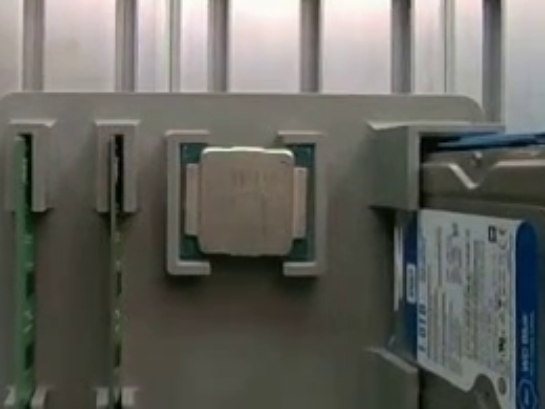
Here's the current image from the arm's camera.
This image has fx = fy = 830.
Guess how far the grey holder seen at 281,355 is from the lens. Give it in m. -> 0.358
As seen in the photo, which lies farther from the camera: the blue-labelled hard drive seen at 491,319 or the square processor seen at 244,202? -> square processor
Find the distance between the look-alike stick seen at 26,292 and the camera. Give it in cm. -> 31.7
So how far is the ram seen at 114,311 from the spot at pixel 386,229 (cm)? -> 12.0
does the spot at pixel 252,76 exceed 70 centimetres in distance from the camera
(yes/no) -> No.
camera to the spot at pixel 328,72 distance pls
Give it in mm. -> 365
